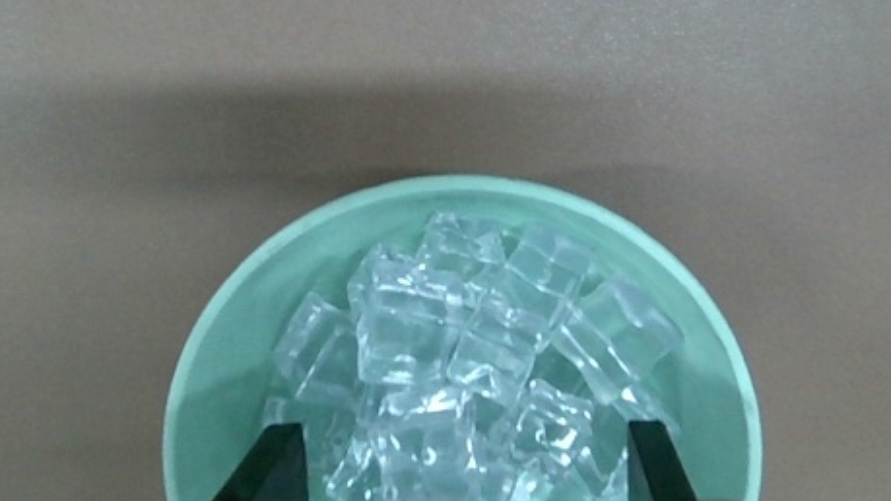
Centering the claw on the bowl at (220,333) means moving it 5.6cm to the left and 2.4cm up.
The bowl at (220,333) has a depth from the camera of 16.9cm.
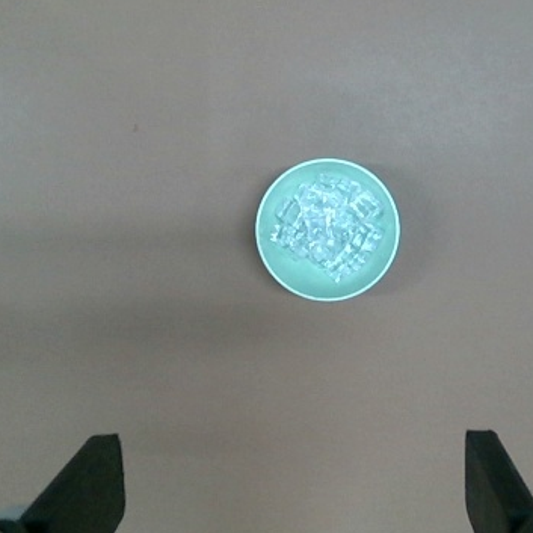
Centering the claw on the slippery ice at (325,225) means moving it 0.8cm to the right and 1.6cm up.
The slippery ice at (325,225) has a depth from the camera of 57.4cm.
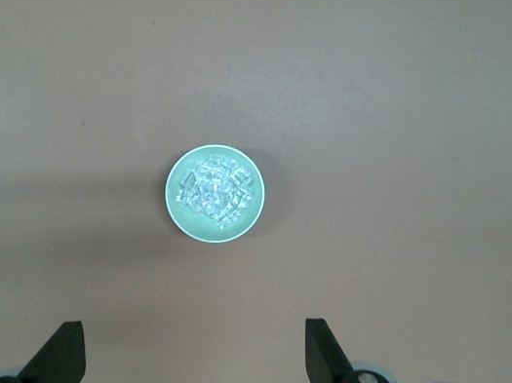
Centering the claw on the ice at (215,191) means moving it 0.8cm to the right and 1.3cm up.
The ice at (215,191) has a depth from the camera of 53.9cm.
